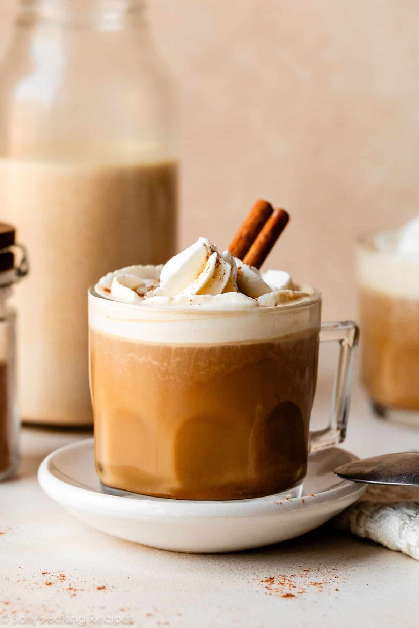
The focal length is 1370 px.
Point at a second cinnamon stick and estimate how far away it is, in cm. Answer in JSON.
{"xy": [266, 238], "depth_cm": 61.5}
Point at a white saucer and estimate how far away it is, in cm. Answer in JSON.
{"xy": [196, 516], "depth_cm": 53.2}
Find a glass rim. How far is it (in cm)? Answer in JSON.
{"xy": [212, 312], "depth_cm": 54.0}
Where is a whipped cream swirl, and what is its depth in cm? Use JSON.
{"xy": [202, 282], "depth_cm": 55.8}
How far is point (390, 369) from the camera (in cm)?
78.0
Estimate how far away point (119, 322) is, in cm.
55.8
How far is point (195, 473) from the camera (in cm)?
55.4
